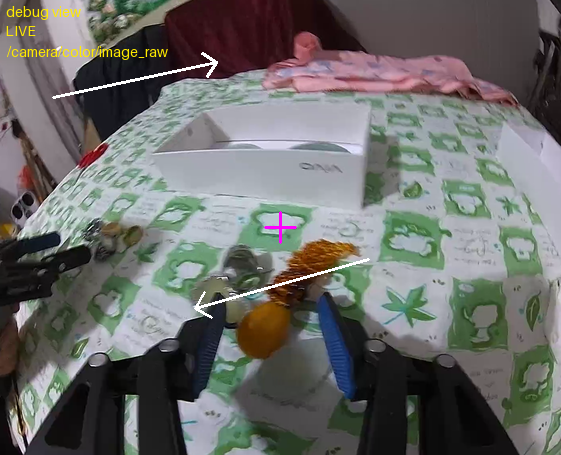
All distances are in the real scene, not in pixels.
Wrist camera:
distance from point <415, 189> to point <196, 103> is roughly 47.2 centimeters
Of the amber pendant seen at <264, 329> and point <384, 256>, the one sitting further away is point <384, 256>.
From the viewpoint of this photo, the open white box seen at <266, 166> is 16.8 centimeters away.
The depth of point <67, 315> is 14.0 centimeters.
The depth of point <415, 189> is 17.0 centimeters.
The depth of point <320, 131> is 22.9 centimeters.
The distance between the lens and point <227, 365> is 10.9 centimeters.
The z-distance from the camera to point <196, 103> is 46.0 centimeters.
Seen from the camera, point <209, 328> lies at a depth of 8.1 centimeters.
